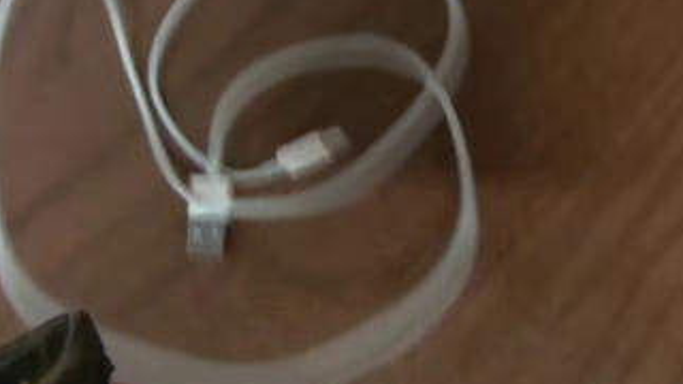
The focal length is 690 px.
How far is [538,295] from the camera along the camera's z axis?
0.215 meters

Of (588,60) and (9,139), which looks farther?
(9,139)

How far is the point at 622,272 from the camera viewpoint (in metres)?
0.209

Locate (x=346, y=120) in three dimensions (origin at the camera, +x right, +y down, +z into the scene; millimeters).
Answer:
(3, -26, 246)

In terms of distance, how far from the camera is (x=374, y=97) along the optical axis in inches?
9.64

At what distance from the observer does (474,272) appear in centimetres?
22.2

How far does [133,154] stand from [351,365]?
4.46 inches

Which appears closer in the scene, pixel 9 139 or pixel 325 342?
pixel 325 342

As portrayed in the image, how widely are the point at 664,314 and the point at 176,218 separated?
168 mm

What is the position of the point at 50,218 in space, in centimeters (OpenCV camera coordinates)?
(-10.6, 0.9, 27.3)

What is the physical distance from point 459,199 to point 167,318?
10.8 cm

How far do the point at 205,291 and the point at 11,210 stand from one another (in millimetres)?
87

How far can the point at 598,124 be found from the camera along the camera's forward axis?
0.719ft

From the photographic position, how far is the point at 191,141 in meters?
0.263

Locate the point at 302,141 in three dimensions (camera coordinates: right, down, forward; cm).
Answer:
(-1.3, -1.8, 24.9)

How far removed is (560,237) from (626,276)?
0.023 metres

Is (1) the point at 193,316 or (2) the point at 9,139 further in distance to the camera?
(2) the point at 9,139

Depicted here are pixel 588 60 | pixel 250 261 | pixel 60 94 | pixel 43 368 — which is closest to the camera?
pixel 43 368

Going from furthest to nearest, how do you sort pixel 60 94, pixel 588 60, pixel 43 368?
pixel 60 94 → pixel 588 60 → pixel 43 368

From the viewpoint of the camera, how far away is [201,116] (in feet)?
0.865

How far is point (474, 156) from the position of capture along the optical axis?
0.230 meters

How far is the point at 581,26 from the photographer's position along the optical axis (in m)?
0.227

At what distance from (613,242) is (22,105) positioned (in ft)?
0.751
